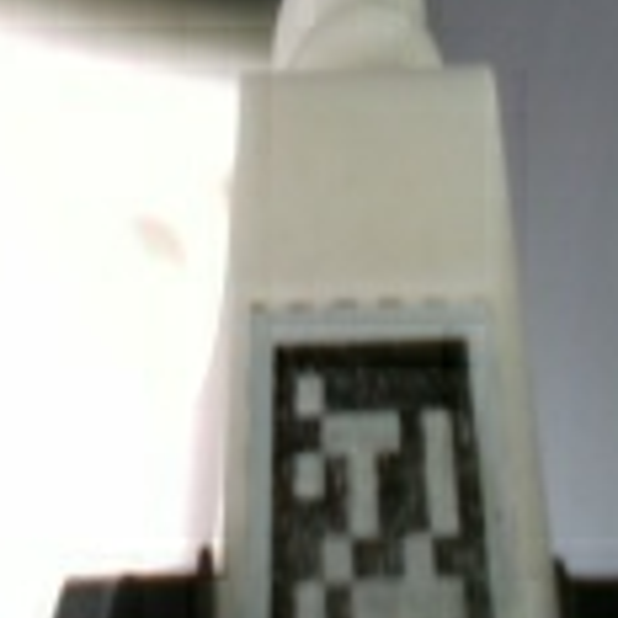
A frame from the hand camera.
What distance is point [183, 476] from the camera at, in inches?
8.7in

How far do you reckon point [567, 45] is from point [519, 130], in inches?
0.6in

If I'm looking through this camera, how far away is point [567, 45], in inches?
7.6in

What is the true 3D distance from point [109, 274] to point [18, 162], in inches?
1.0in

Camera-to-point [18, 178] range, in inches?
7.6in

